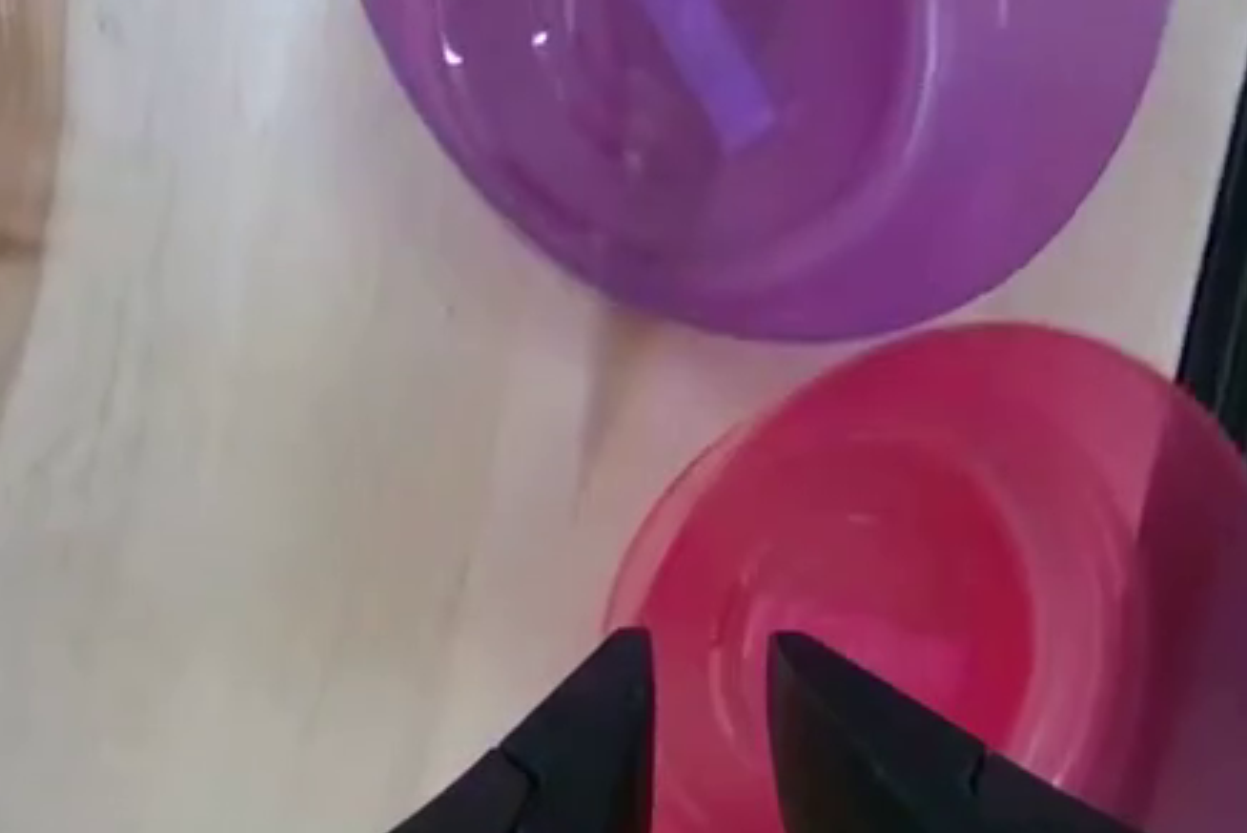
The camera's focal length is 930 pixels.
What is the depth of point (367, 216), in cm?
15.6
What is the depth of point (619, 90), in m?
0.163
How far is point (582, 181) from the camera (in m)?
0.162
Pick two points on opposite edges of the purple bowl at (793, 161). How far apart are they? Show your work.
Real span ≈ 10.4 cm
Edge pixels: (461, 167), (1102, 167)
Span in pixels = 1102 − 461 = 641 px
